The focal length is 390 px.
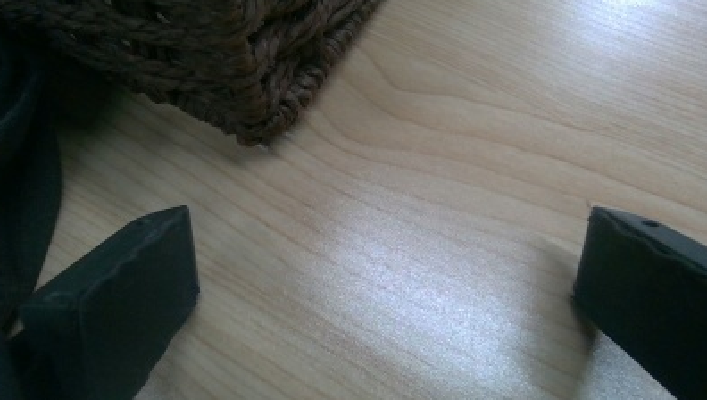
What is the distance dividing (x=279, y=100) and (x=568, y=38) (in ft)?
0.347

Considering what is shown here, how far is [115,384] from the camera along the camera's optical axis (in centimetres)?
6.1

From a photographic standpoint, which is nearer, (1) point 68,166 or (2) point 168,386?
(2) point 168,386

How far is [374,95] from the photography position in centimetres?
12.6

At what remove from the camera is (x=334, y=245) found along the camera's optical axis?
10.4 cm

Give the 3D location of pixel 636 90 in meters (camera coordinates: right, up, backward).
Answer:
(0.093, 0.036, -0.127)

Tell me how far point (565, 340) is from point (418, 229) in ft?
0.145

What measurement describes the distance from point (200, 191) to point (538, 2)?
0.139 meters

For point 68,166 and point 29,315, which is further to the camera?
point 68,166

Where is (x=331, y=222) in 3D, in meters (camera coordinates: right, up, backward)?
(-0.006, -0.006, -0.107)

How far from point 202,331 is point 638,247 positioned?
0.095 meters

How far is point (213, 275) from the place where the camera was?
101 millimetres

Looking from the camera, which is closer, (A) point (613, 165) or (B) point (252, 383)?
(B) point (252, 383)

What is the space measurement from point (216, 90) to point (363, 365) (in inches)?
2.86

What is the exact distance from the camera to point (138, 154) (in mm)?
118

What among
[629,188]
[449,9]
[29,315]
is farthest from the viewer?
[449,9]

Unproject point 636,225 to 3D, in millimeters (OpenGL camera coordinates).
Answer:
(53, -5, -73)

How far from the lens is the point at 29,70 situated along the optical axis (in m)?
0.096

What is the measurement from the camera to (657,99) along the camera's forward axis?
0.411ft

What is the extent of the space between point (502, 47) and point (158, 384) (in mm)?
145

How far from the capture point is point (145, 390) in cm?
8.9

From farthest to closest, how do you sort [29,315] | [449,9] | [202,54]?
[449,9] > [202,54] > [29,315]

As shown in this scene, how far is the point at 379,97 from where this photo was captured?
0.126m
